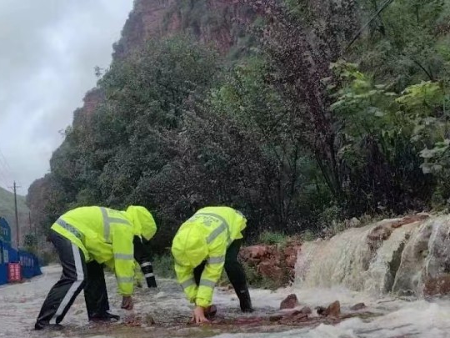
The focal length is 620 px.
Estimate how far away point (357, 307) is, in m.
6.082
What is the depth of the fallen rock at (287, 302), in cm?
723.4
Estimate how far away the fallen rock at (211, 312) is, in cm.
640.6
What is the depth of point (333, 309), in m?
5.746
